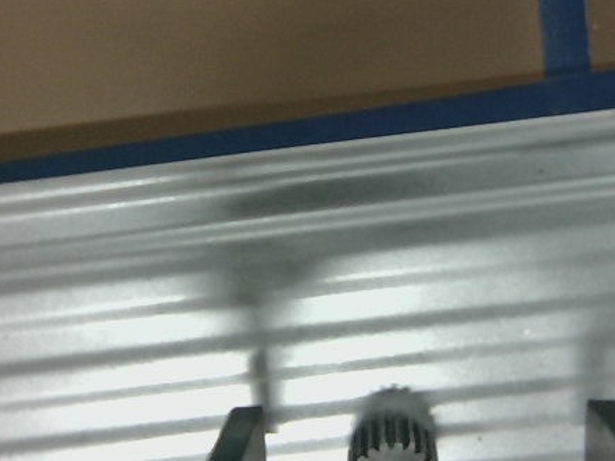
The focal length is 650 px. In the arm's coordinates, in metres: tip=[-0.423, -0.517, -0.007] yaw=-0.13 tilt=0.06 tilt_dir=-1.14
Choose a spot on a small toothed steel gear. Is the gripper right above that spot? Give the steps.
Small toothed steel gear: at (392, 458)
Going straight down, the gripper lands at: (422, 428)
Gap right in the picture ≈ -0.008 m
Gap up in the picture ≈ 0.002 m
Picture right, in the arm's axes = (cos(yaw), sin(yaw)) = (cos(-0.13), sin(-0.13)) = (0.992, -0.130)
Picture up, in the arm's axes = (-sin(yaw), cos(yaw)) = (0.130, 0.992)
Move = gap right × picture right + gap up × picture up = -0.008 × (0.992, -0.130) + 0.002 × (0.130, 0.992) = (-0.008, 0.003) m
Goal = tip + move = (-0.423, -0.517) + (-0.008, 0.003) = (-0.431, -0.514) m
Length of the move = √((-0.008)² + 0.003²) = 0.009 m
Lined up (within 0.02 m)? 0.009 < 0.02, so yes
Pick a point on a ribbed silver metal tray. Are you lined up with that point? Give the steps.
Ribbed silver metal tray: at (521, 271)
Going straight down, the gripper lands at: (422, 428)
Gap right in the picture ≈ 0.022 m
Gap up in the picture ≈ 0.042 m
Picture right, in the arm's axes = (cos(yaw), sin(yaw)) = (cos(-0.13), sin(-0.13)) = (0.992, -0.130)
Picture up, in the arm's axes = (-sin(yaw), cos(yaw)) = (0.130, 0.992)
Move = gap right × picture right + gap up × picture up = 0.022 × (0.992, -0.130) + 0.042 × (0.130, 0.992) = (0.027, 0.039) m
Goal = tip + move = (-0.423, -0.517) + (0.027, 0.039) = (-0.396, -0.478) m
Length of the move = √(0.027² + 0.039²) = 0.047 m
Lined up (within 0.02 m)? 0.047 ≥ 0.02, so no
